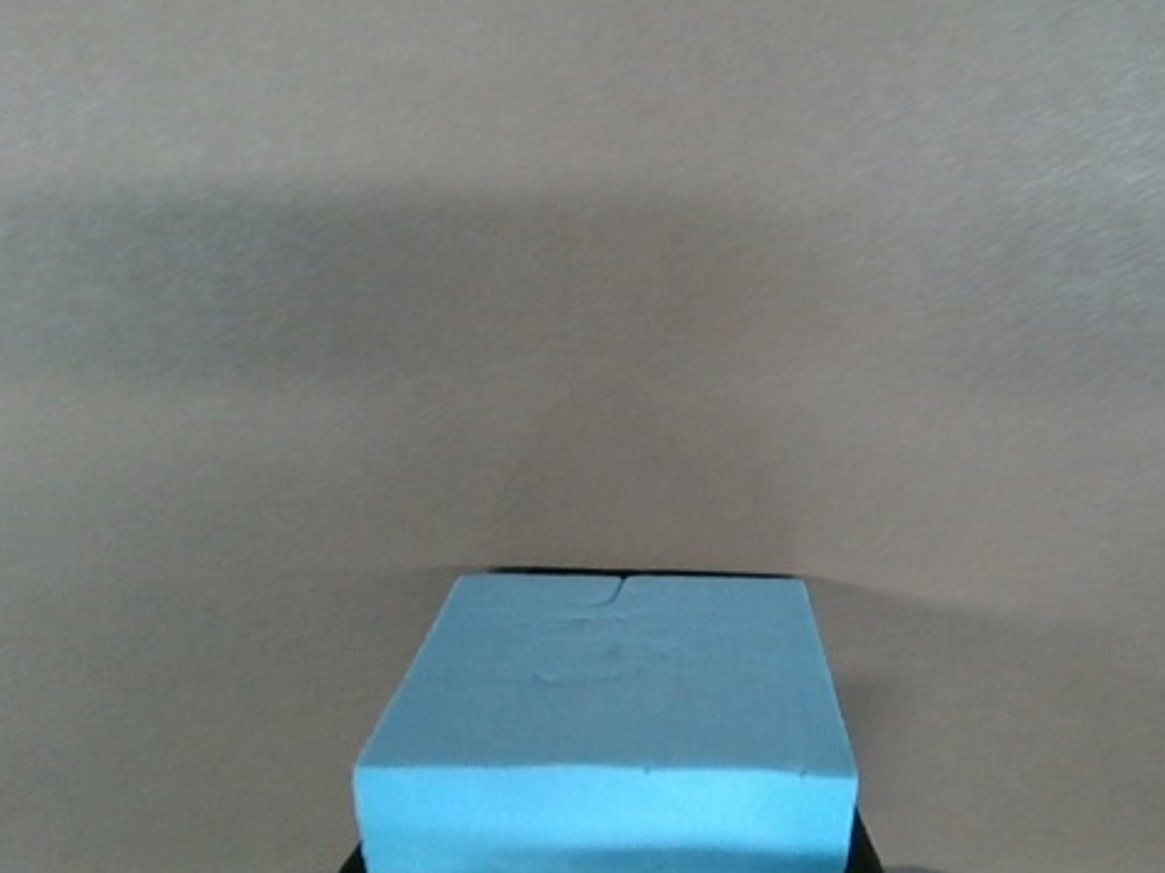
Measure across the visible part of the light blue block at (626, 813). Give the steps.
Real size ≈ 6.0 cm
Opposite edges: (359, 813), (852, 813)
Size in the image = 852 - 359 = 493 px
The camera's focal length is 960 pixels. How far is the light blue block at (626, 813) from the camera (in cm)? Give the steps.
Depth = focal length · real size / size in the image = 960 · 6.0 / 493 = 11.7 cm
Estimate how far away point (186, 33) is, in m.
0.153
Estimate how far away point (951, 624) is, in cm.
17.1
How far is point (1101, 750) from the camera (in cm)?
17.6
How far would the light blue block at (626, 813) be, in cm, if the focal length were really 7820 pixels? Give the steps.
Depth = focal length · real size / size in the image = 7820 · 6.0 / 493 = 95.2 cm
